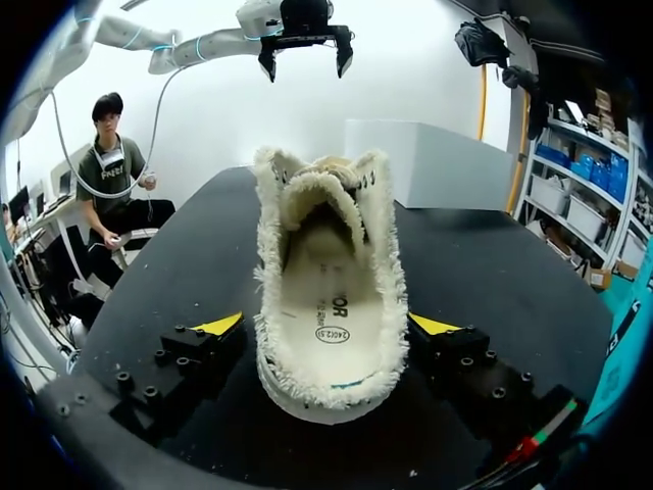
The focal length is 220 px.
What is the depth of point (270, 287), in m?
0.093
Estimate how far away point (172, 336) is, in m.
0.062
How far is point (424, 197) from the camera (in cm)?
32.6
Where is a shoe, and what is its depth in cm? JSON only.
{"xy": [329, 307], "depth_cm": 11.9}
